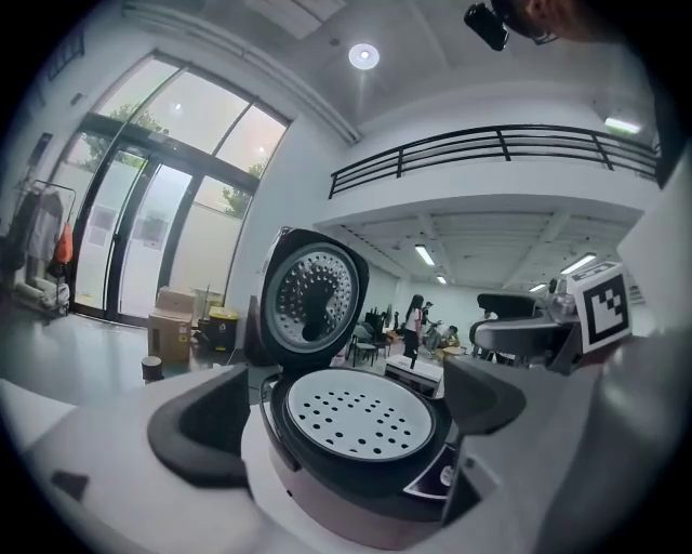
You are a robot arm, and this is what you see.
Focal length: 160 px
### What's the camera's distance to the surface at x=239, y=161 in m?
Roughly 2.08 meters

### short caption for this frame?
Fisheye view of an open rice cooker

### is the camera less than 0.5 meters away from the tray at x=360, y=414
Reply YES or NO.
YES

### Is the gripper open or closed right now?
It's open, with the two dark fingers spread wide apart.

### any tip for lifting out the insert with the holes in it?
Lift it straight up, keeping it level

